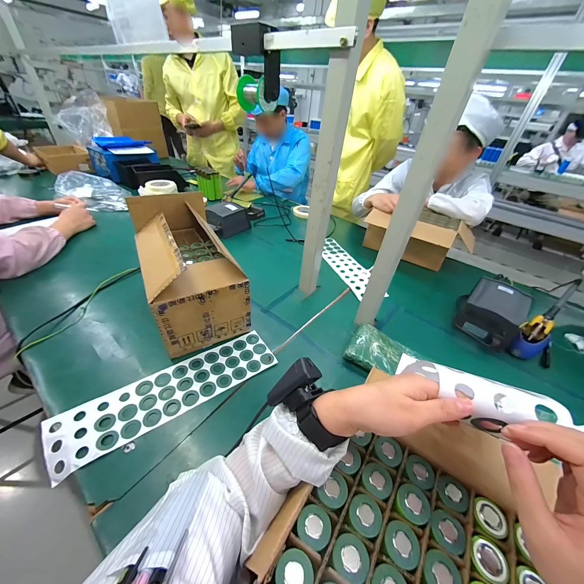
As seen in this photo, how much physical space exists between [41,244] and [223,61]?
58.28 inches

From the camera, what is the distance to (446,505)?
26.9 centimetres

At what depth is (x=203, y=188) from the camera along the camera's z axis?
131.9cm

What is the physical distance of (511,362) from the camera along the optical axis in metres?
0.639

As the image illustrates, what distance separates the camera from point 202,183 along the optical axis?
130.9 cm

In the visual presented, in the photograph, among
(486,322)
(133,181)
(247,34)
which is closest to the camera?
(247,34)

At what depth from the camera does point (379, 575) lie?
0.726 feet

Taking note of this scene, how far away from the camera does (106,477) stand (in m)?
0.378

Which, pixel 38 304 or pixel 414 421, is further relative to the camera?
pixel 38 304

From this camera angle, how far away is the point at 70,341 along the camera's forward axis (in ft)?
1.854

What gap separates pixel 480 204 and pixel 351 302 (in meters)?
0.647

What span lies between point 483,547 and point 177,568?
11.24 inches

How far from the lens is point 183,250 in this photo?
2.076 ft

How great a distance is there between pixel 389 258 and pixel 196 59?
182.9 cm

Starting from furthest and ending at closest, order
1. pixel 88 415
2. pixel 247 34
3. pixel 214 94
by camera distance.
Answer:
pixel 214 94 > pixel 247 34 > pixel 88 415

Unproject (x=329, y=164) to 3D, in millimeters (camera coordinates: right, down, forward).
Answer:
(81, -272, 533)

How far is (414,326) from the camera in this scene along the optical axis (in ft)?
2.332

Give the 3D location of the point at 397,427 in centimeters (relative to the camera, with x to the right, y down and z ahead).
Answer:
(9.8, 12.6, 23.1)

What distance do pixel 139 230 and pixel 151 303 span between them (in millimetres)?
294

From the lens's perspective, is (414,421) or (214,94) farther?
(214,94)

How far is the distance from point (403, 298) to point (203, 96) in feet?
5.734

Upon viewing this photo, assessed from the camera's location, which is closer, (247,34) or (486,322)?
(247,34)

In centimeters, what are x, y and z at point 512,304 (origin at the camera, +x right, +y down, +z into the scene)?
(58.8, 3.3, 66.4)
